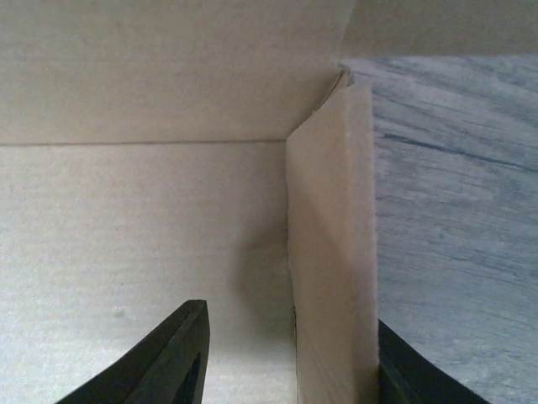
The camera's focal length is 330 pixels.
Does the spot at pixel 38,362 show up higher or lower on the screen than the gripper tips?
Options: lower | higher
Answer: lower
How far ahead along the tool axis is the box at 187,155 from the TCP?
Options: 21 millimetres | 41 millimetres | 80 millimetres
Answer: 41 millimetres
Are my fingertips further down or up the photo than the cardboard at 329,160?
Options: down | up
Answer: down
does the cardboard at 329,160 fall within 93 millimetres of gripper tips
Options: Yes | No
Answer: Yes
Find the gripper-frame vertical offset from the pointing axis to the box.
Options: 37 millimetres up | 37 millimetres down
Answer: 37 millimetres up
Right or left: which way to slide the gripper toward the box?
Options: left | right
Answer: left
